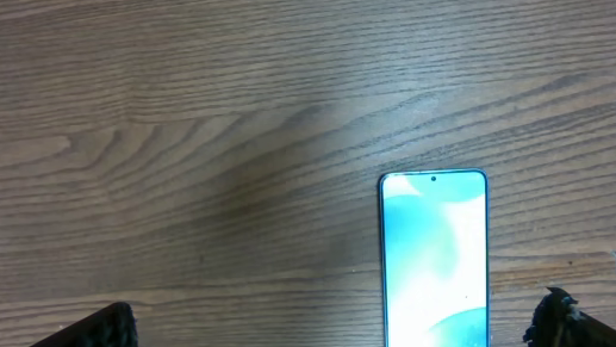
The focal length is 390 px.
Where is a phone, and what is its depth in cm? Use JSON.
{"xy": [434, 200], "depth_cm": 27.2}
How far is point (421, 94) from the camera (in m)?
0.27
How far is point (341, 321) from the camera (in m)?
0.29
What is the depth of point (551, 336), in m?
0.09
